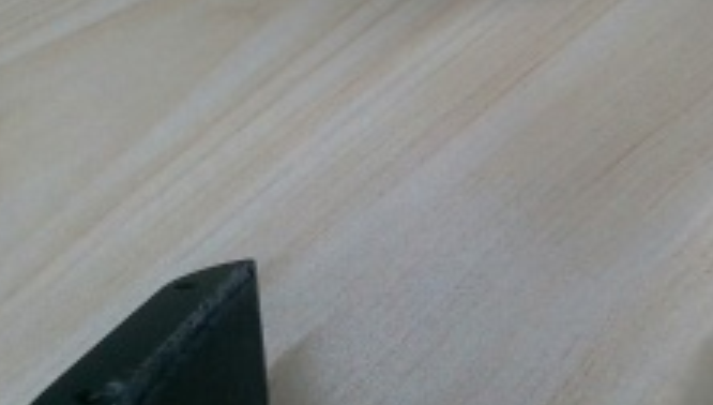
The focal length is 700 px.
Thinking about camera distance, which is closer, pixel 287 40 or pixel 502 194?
pixel 502 194

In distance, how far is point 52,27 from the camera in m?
0.154

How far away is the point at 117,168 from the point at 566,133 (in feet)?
0.264

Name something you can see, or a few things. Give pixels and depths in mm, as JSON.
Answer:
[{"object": "table", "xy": [518, 159], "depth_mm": 121}]

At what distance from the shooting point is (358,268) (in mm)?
114

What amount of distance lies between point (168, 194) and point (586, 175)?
0.072 metres

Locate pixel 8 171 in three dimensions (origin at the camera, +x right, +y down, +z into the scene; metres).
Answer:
(-0.061, -0.005, 0.135)

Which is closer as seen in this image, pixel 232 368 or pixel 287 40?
pixel 232 368

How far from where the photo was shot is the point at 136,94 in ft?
0.463

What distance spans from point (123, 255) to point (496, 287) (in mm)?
62

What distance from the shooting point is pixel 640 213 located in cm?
11.2

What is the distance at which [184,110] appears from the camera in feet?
0.450

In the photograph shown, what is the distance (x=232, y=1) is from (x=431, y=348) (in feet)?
0.284

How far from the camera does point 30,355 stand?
0.115 m

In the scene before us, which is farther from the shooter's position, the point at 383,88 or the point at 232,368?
the point at 383,88

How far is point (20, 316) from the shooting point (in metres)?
0.119

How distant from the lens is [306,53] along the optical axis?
141 mm

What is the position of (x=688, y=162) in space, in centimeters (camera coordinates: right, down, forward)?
(5.9, -0.7, 11.6)
